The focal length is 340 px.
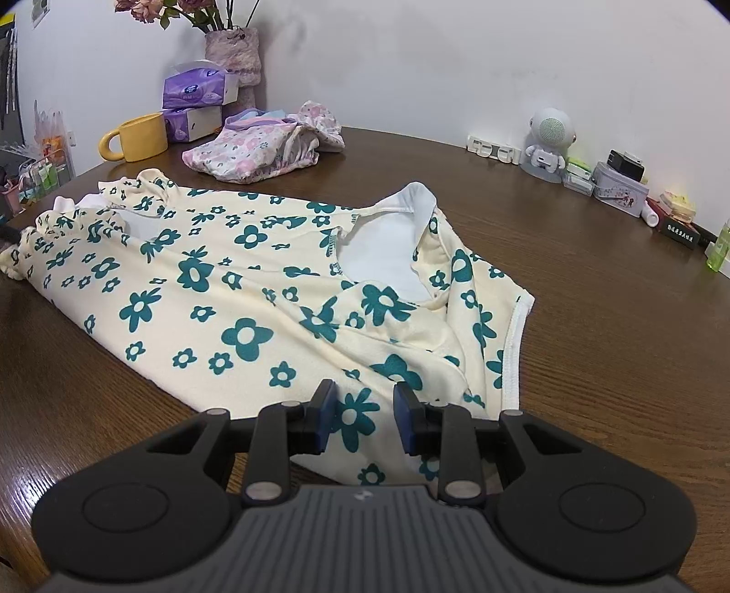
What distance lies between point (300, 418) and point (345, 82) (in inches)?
28.37

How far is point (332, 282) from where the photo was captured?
0.223 m

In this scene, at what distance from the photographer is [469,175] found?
45.8 centimetres

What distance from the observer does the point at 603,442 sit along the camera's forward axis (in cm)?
15.4

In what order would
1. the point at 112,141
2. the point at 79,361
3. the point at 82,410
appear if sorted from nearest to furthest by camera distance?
the point at 82,410 < the point at 79,361 < the point at 112,141

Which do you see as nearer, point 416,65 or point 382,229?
point 382,229

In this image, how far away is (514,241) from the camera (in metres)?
0.319

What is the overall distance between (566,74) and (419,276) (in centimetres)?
55.0

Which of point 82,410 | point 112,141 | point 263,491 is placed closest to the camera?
point 263,491

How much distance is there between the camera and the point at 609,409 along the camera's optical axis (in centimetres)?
17.2

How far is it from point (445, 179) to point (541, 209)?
13.8cm

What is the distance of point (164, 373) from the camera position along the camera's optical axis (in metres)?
0.160

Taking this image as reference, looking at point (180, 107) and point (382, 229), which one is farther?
point (180, 107)

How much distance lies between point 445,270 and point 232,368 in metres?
0.159

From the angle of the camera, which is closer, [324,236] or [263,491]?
[263,491]

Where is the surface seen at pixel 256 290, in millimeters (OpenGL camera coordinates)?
(-65, 11, -196)

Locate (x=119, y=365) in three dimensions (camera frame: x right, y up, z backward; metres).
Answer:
(-0.153, -0.035, -0.171)

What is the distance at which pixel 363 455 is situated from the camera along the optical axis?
12.8 centimetres

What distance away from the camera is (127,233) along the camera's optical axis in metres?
0.280

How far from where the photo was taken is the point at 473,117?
0.561 m

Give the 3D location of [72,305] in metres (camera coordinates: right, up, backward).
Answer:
(-0.217, 0.003, -0.184)

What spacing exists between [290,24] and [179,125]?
0.337m

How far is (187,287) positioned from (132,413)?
8.9cm
